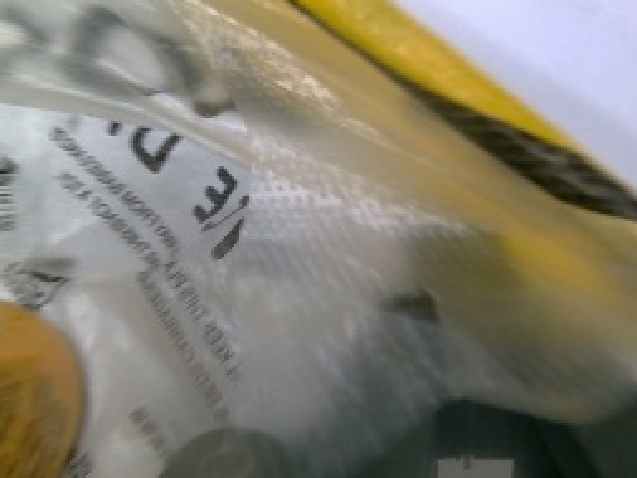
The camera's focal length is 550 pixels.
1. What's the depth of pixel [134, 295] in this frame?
It's 13.2 cm away.
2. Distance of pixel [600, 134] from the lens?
It's roughly 14.0 cm from the lens.
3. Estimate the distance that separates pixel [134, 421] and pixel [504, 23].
I'd say 14.7 cm.
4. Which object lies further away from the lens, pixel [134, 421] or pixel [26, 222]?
Pixel [26, 222] sits farther back.
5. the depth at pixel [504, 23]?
It's about 16.1 cm away.
